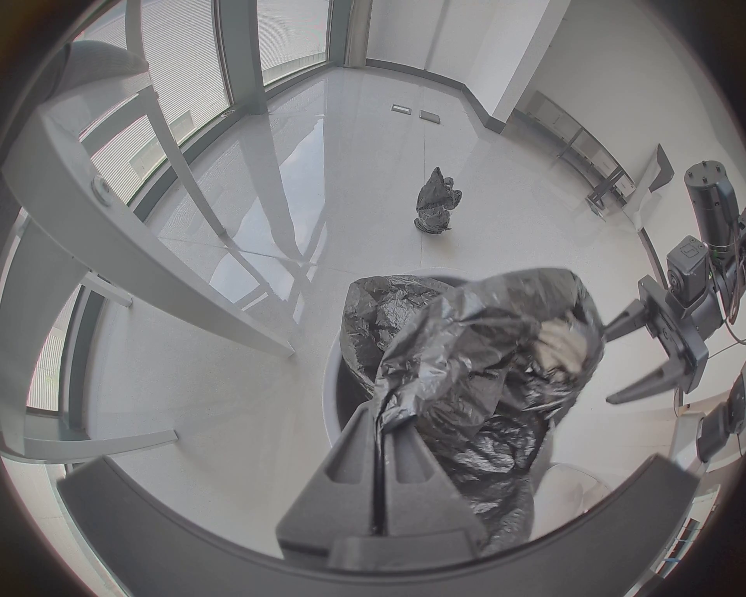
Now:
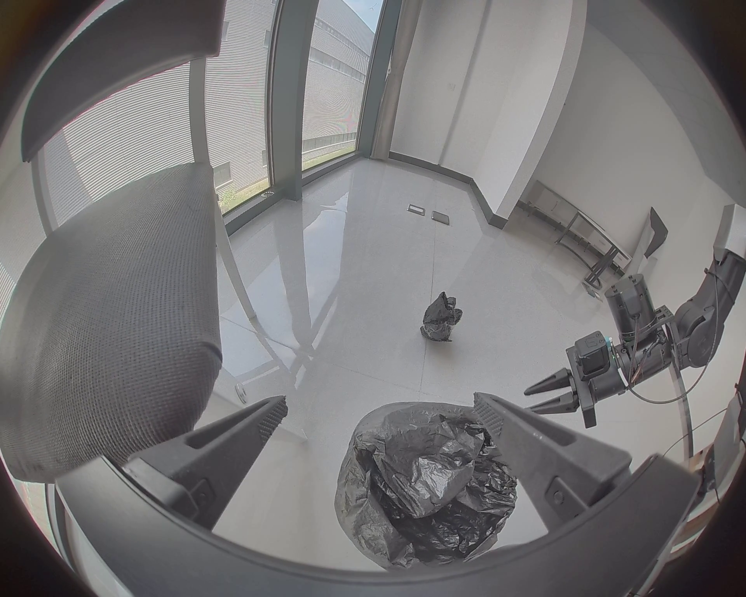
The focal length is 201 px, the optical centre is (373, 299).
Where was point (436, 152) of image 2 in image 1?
[421, 57]
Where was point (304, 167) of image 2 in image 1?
[267, 81]
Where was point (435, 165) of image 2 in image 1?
[420, 70]
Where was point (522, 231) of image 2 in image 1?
[522, 140]
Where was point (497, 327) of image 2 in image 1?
[500, 225]
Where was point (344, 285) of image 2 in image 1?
[323, 185]
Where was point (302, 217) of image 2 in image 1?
[270, 129]
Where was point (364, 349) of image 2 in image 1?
[351, 246]
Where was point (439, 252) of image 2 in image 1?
[430, 149]
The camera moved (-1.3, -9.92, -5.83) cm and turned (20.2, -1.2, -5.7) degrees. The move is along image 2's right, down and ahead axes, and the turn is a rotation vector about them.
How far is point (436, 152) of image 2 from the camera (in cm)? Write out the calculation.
In image 1: (421, 57)
Lens distortion: too large to triangulate
Estimated depth: about 205.8 cm
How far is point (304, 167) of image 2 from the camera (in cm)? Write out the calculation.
In image 1: (267, 81)
Lens distortion: too large to triangulate
Estimated depth: about 124.6 cm
